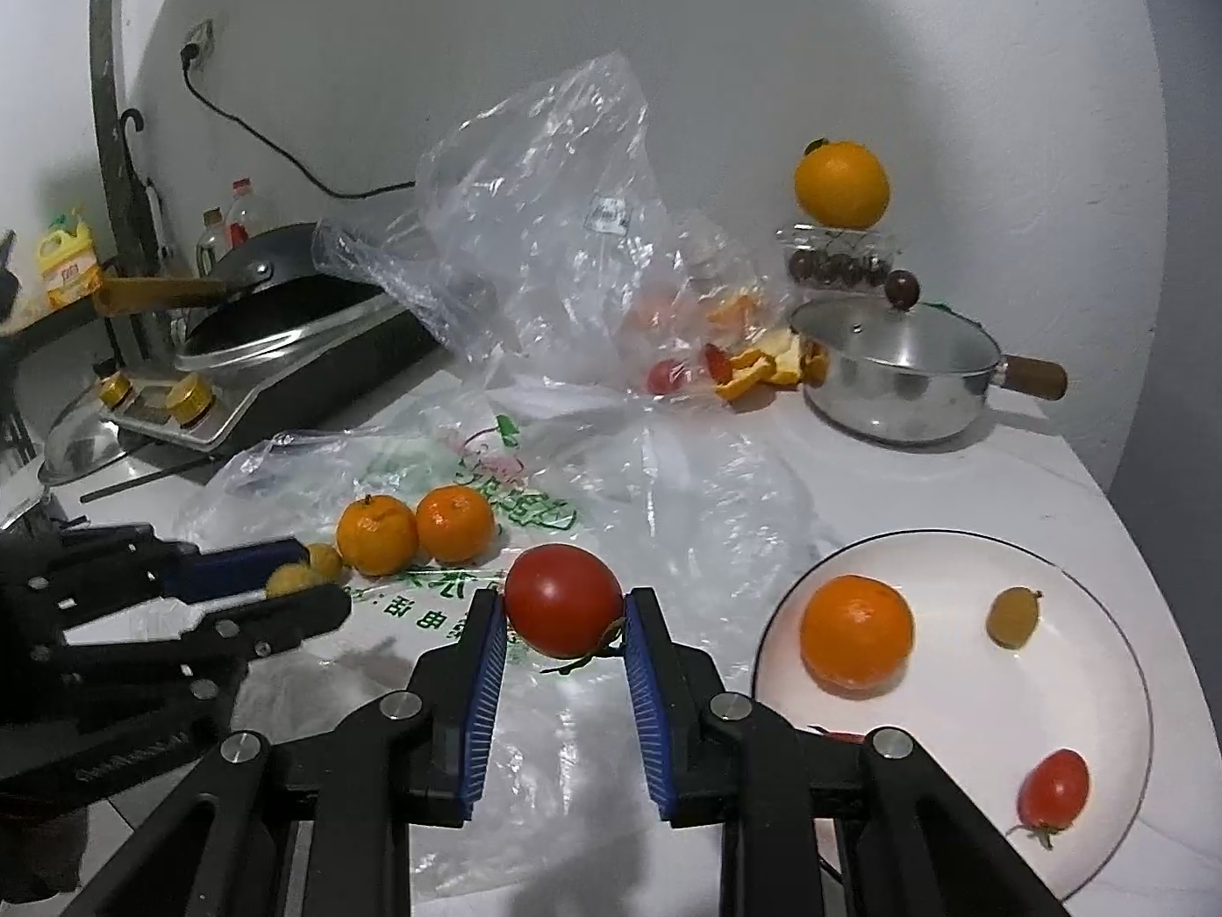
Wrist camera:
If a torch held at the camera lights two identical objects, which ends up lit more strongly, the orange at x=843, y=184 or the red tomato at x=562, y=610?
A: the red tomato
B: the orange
A
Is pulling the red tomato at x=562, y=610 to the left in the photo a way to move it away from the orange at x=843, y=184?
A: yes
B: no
A
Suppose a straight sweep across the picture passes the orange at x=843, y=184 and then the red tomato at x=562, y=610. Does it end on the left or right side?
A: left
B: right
A
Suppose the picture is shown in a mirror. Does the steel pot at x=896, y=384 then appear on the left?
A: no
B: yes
B
